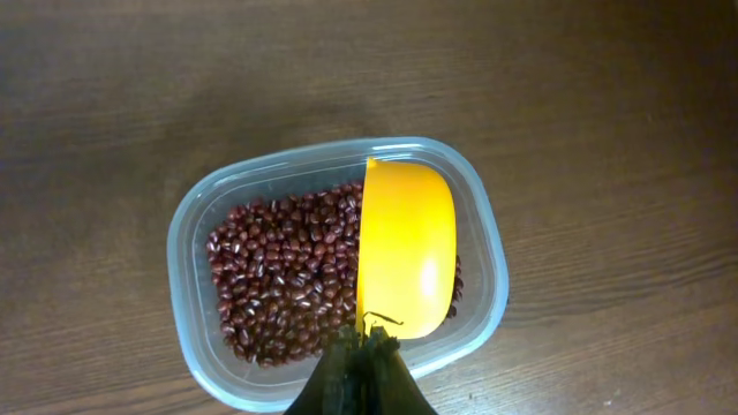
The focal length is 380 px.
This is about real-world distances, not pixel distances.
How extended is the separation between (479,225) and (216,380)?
146 mm

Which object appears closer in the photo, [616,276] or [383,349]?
[383,349]

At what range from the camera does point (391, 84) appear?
28.7 cm

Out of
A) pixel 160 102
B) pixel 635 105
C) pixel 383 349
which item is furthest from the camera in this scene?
pixel 635 105

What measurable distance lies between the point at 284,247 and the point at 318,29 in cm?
17.7

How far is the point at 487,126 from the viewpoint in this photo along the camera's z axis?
29.6cm

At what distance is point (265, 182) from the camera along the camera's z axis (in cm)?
19.0

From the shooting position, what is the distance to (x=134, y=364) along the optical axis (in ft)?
0.713

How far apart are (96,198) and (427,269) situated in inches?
9.00

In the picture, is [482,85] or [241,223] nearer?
[241,223]

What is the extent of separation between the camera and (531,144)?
0.300 m

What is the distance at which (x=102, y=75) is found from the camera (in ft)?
0.814

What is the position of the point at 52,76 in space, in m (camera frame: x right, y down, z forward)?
(-0.204, -0.085, 0.242)

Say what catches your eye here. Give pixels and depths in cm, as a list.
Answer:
- yellow scoop (406,247): 9.9 cm
- beans (283,271): 20.2 cm
- tub (197,289): 17.1 cm

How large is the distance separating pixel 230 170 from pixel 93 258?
0.401 ft

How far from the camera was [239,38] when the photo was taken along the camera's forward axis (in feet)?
0.891

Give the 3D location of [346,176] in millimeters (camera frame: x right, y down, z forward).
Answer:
(-11, -17, 209)

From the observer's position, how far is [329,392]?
0.061m
